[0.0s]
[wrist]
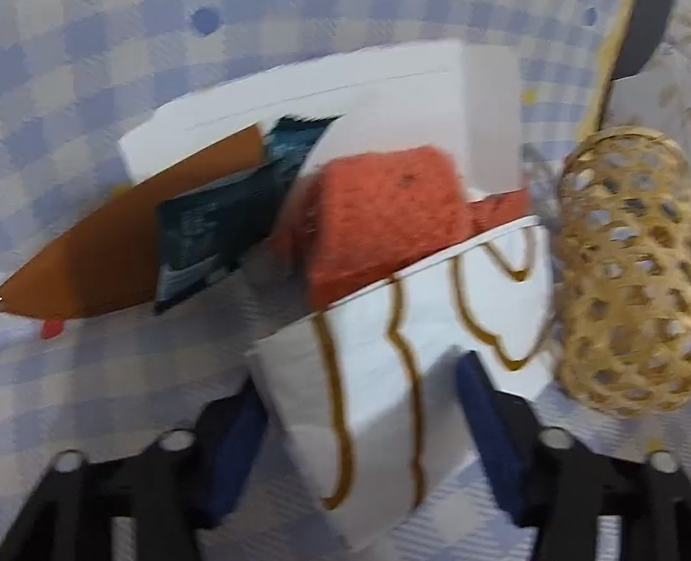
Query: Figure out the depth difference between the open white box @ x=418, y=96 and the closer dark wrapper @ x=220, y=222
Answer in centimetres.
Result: 3.7 cm
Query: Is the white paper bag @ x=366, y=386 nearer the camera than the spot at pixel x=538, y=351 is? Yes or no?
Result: yes
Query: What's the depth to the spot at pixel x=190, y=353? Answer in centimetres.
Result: 14.1 cm
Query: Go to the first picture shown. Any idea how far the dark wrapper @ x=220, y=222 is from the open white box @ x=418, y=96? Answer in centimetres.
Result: 9.3 cm
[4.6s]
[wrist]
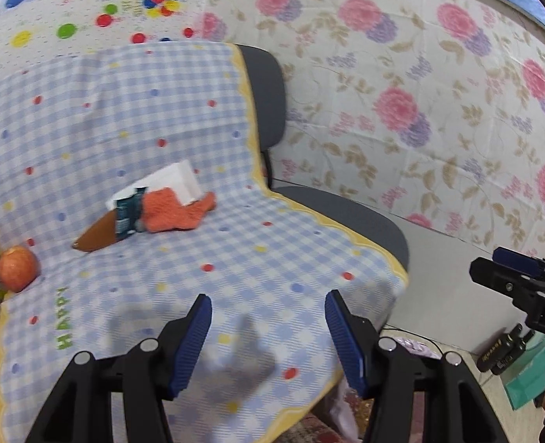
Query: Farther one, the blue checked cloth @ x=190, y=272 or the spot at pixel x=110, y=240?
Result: the spot at pixel x=110, y=240
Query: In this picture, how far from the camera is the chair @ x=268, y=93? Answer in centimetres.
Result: 50.1 cm
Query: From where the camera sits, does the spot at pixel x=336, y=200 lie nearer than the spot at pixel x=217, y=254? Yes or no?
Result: no
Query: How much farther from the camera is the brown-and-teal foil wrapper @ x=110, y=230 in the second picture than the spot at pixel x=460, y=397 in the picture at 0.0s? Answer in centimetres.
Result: 22.1 cm
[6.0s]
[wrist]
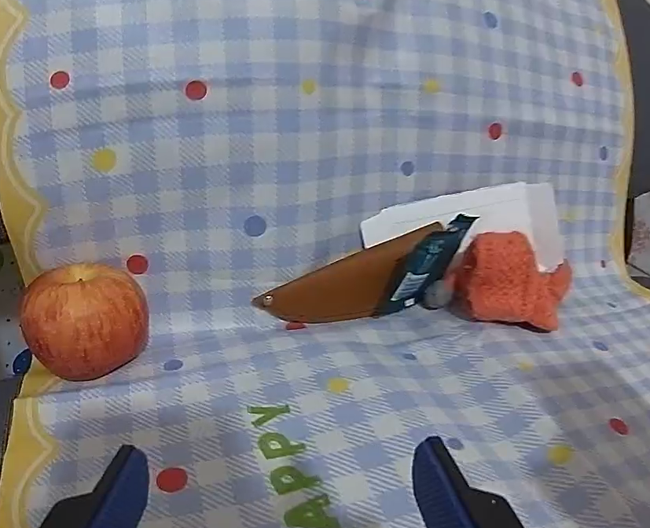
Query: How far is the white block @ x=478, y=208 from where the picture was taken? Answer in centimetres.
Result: 37.4 cm
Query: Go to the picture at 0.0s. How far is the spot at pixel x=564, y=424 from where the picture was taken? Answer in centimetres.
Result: 13.8 cm
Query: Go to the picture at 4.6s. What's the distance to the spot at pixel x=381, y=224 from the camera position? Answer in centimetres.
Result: 41.4 cm
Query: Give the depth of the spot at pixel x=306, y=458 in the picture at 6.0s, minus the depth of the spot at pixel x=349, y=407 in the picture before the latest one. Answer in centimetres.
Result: -7.2 cm
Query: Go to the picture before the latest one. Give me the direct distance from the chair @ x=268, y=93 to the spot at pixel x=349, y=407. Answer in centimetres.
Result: 64.8 cm
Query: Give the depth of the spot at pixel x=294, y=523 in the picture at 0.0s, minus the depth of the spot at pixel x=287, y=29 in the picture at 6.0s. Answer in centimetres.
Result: -18.0 cm
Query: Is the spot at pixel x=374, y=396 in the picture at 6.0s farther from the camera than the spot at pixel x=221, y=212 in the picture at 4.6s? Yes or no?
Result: no
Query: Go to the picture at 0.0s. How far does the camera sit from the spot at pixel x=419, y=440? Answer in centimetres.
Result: 10.8 cm
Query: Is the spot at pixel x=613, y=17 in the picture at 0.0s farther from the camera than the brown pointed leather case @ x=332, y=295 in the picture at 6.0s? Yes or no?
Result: no
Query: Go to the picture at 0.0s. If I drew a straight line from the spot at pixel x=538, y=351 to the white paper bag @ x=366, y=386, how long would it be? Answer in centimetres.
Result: 8.2 cm
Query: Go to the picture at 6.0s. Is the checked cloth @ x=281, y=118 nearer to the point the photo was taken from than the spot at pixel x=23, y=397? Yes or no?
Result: no
